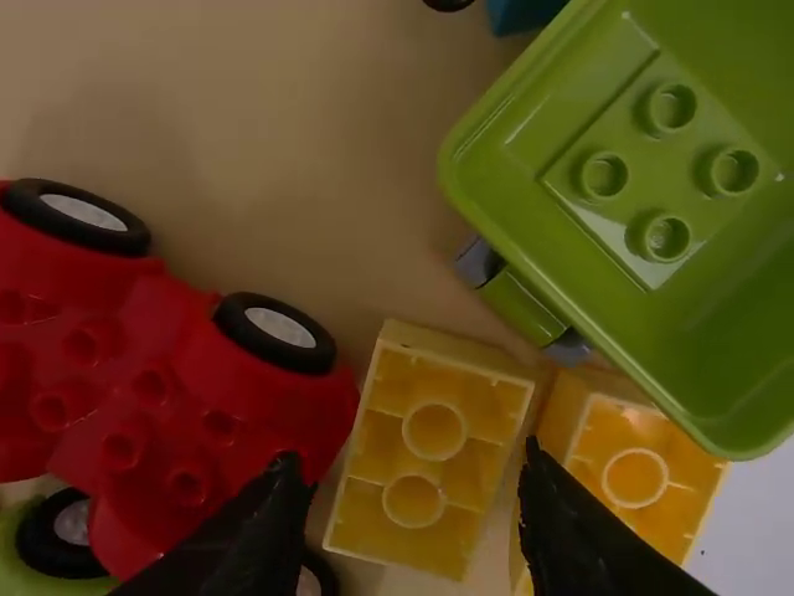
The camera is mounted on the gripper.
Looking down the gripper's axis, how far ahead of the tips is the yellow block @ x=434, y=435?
0.006 metres.
